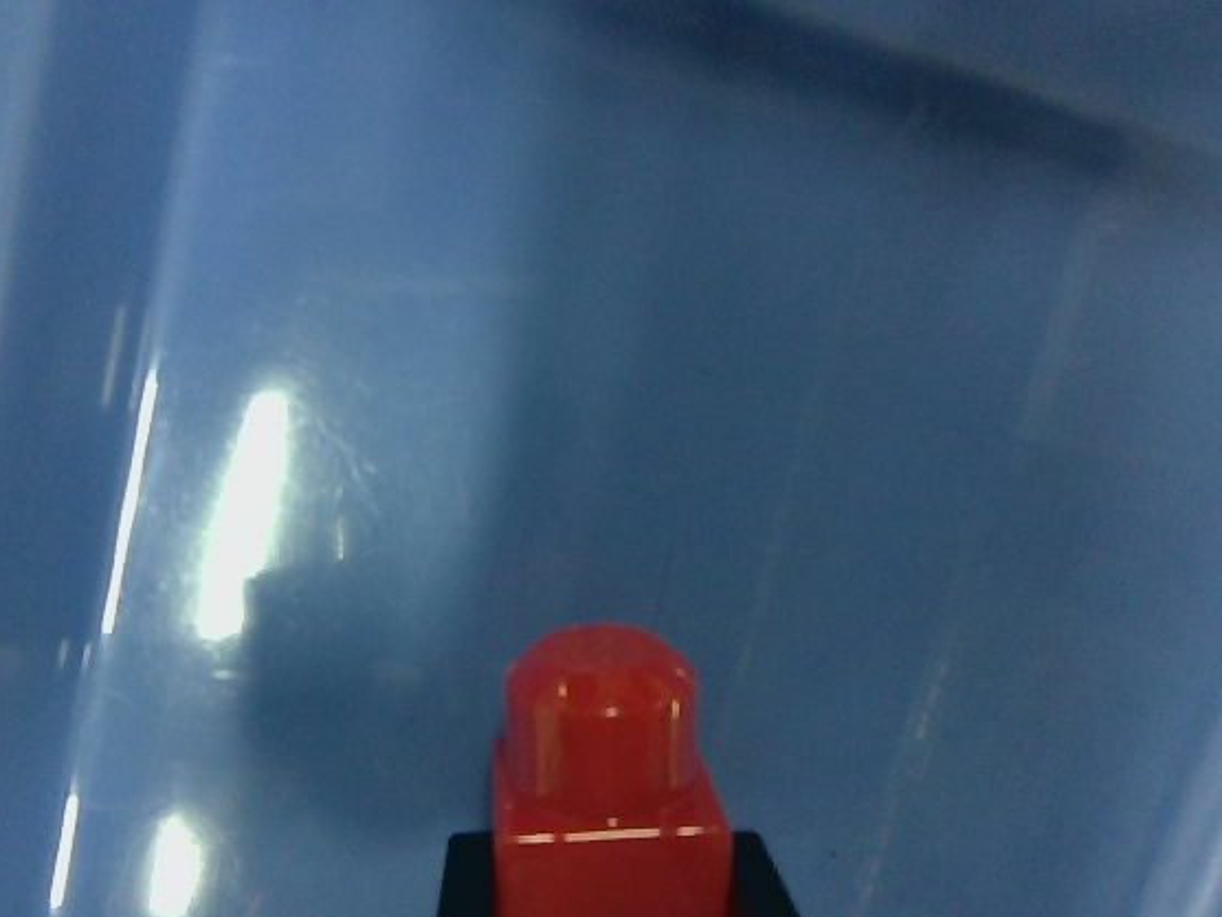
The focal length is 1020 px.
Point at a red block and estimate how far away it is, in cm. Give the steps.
Location: (614, 845)
Opposite edges: (495, 840), (730, 840)
Apparent size = 730 - 495 = 235 px
Physical size ≈ 3.2 cm
Distance = focal length * physical size / apparent size = 1020 * 3.2 / 235 = 13.9 cm
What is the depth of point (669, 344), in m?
0.17
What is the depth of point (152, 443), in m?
0.16
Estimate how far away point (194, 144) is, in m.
0.15
